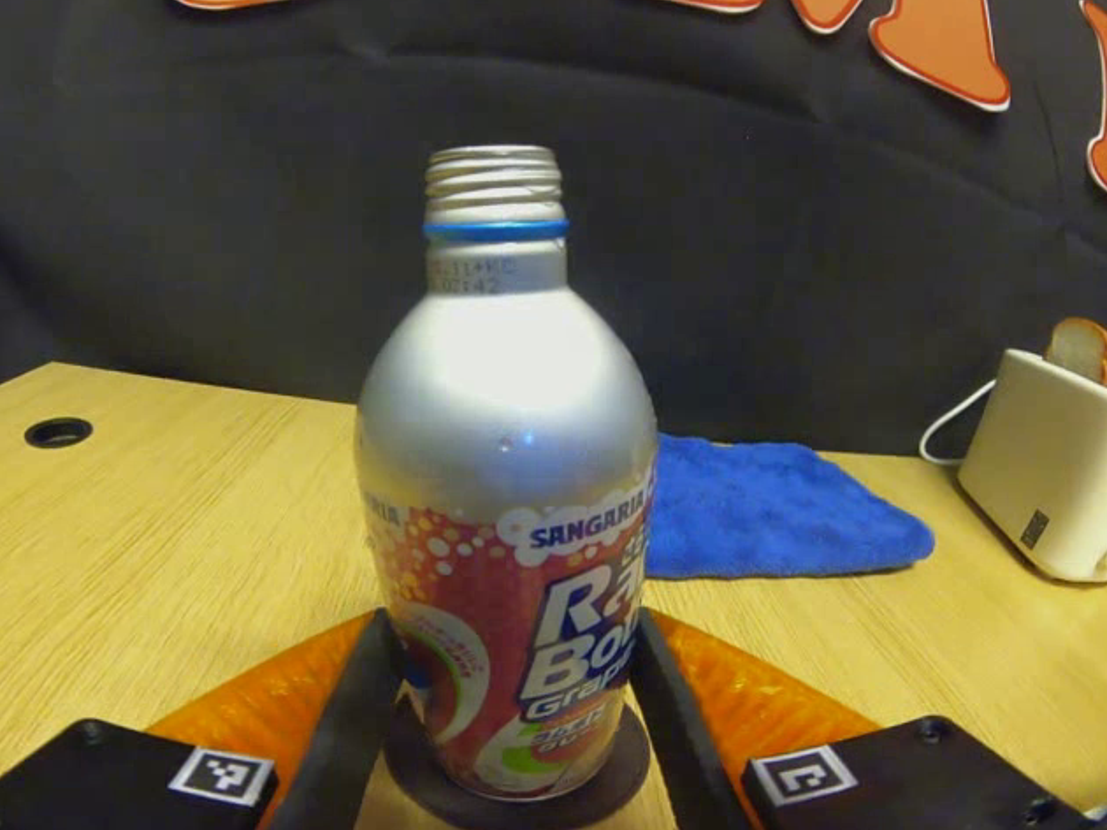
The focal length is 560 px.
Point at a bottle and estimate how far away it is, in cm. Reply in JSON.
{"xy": [506, 426], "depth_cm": 8.7}
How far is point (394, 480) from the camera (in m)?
0.093
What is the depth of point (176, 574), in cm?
21.9
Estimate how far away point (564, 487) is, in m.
0.089
